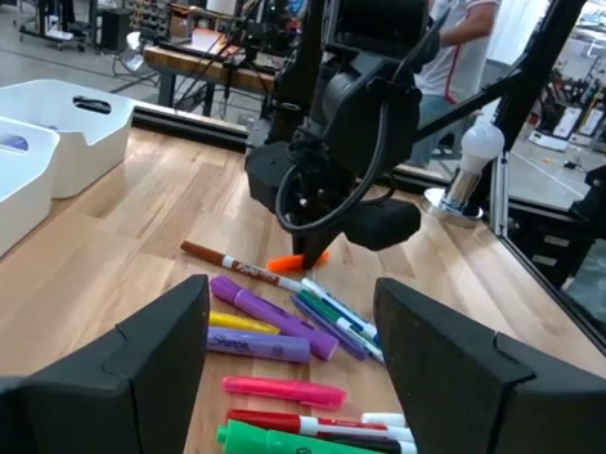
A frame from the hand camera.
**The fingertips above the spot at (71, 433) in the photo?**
yes

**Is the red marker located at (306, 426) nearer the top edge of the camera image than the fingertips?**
no

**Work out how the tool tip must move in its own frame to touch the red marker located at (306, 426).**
right by 0.018 metres / down by 0.154 metres / forward by 0.108 metres

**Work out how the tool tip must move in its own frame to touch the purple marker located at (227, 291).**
left by 0.042 metres / down by 0.123 metres / forward by 0.228 metres

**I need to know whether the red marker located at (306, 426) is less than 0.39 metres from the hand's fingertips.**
yes

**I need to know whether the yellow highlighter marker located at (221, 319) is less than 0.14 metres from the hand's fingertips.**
no

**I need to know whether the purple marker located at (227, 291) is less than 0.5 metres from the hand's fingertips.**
yes

